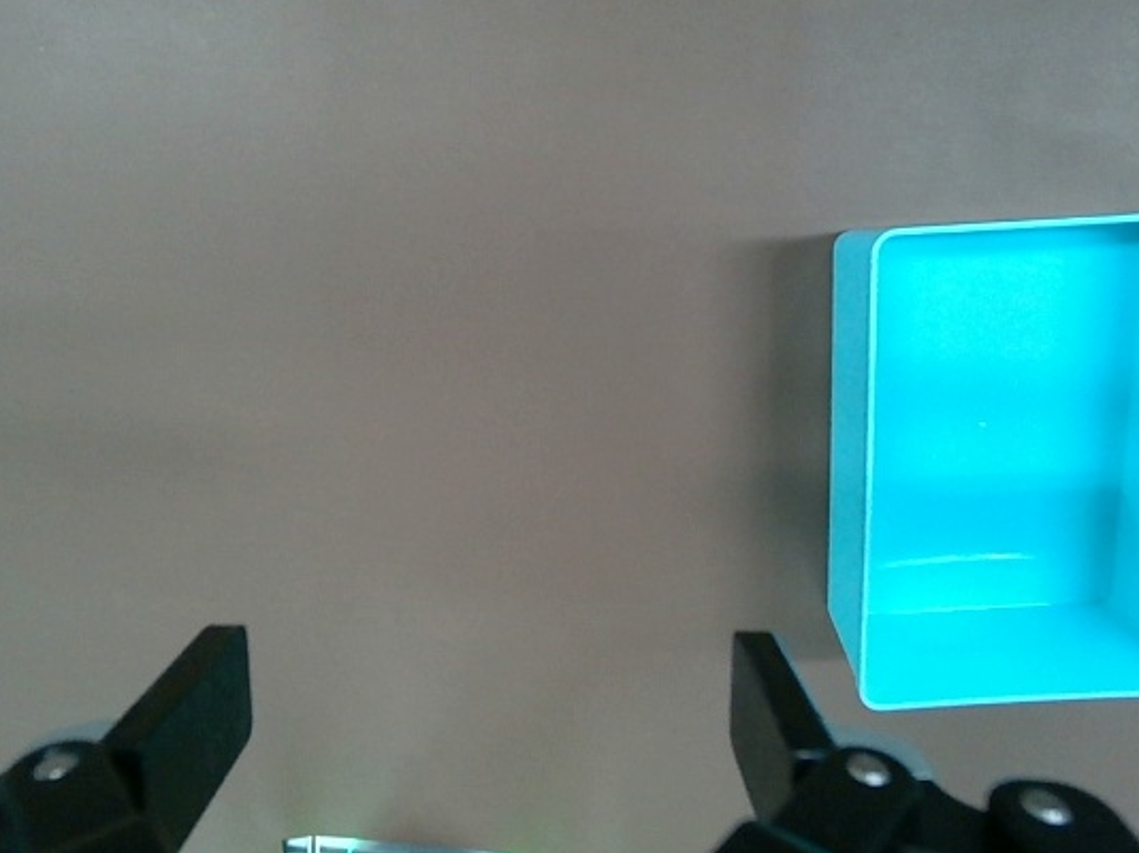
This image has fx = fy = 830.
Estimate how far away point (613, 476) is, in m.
0.621
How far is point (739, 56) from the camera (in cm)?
55.1
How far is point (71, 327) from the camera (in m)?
0.597
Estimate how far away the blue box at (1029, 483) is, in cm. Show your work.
Physical size ≈ 32.6 cm
Edges: (1029, 222), (1029, 700)
Apparent size = 700 - 222 = 478 px
Distance from the camera = focal length × physical size / apparent size = 830 × 32.6 / 478 = 56.6 cm
